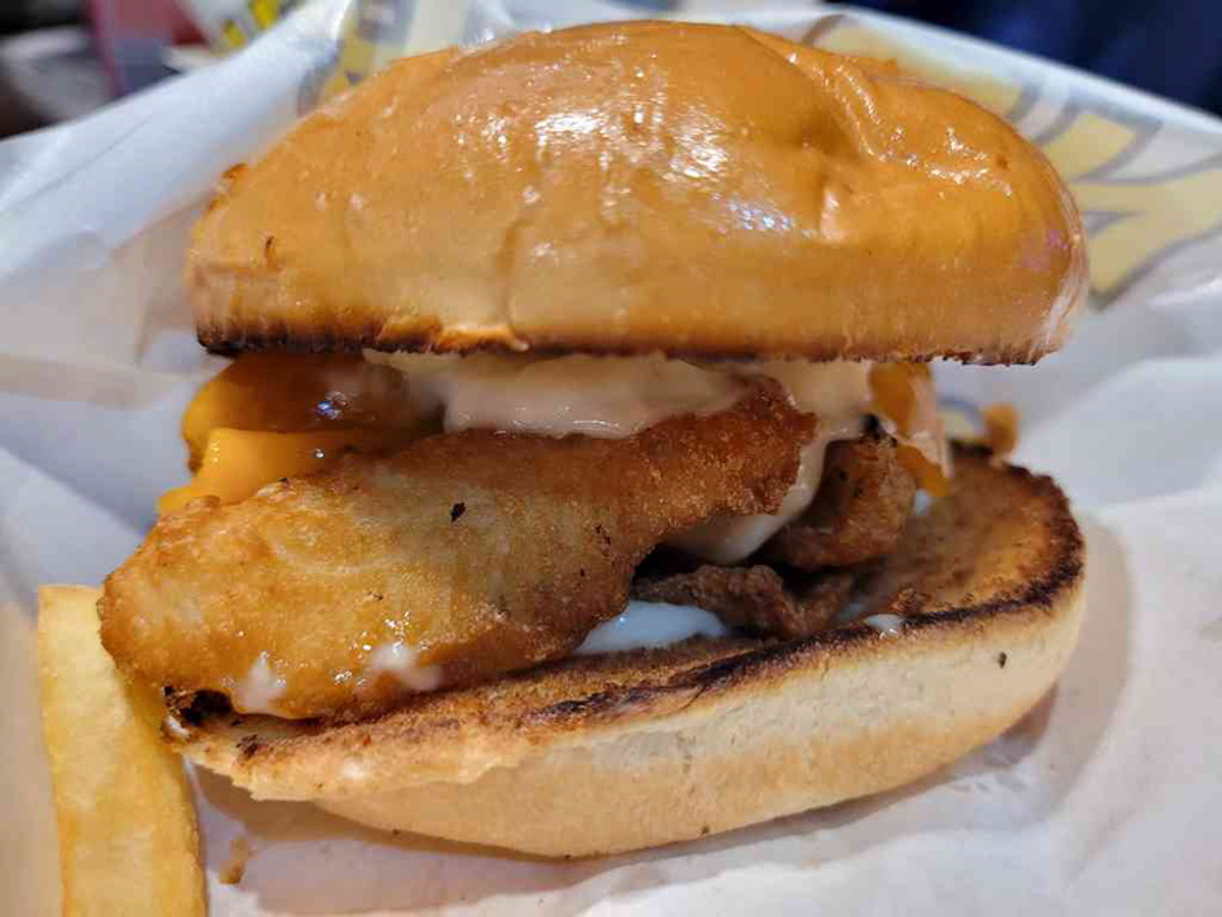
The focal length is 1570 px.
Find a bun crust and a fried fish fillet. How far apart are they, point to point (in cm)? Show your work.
Bun crust: pixel (716, 706), depth ≈ 18.0 cm
Fried fish fillet: pixel (428, 558), depth ≈ 18.0 cm
Gap across the image ≈ 3.7 cm
Depth gap = 18.0 − 18.0 = 0.0 cm
Total distance = √(gap across the image² + depth gap²) = √(3.7² + 0.0²) = 3.7 cm
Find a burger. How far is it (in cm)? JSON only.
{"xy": [608, 448], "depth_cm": 18.7}
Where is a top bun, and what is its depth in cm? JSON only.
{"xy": [644, 213], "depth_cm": 16.3}
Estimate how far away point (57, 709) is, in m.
0.18
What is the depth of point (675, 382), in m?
0.19
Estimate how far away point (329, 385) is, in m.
0.21
